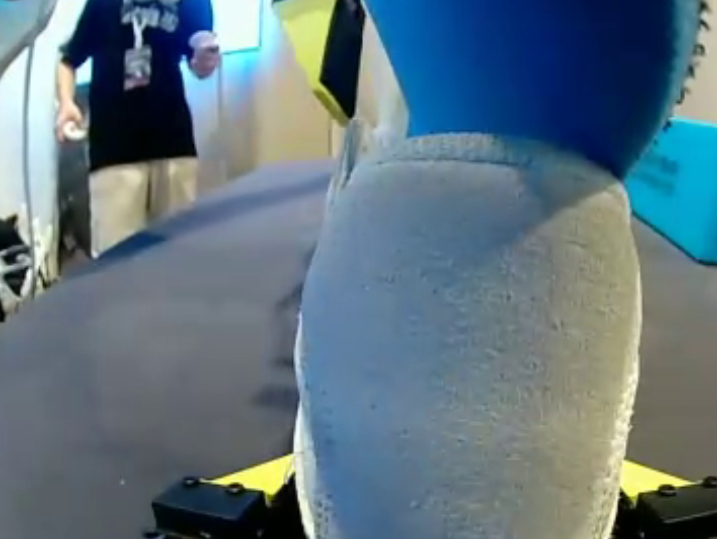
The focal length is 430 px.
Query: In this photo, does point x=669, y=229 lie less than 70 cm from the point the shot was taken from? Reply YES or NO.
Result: YES
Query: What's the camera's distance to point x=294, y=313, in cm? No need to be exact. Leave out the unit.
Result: 27
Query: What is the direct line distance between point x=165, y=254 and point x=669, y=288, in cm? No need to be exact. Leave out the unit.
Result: 46
